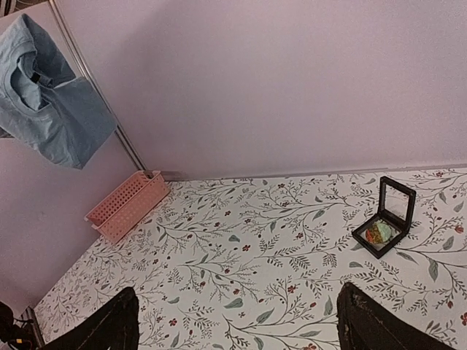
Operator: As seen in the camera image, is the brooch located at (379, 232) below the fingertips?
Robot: No.
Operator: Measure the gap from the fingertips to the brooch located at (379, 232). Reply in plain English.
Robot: Straight-line range from the fingertips to the brooch located at (379, 232): 33.7 cm.
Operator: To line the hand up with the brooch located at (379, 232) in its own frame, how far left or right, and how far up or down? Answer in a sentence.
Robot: In gripper coordinates, pointing the fingers straight at the brooch located at (379, 232) calls for a shift of 22.7 cm right and 14.2 cm down.
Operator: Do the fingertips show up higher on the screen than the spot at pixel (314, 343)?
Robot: Yes.
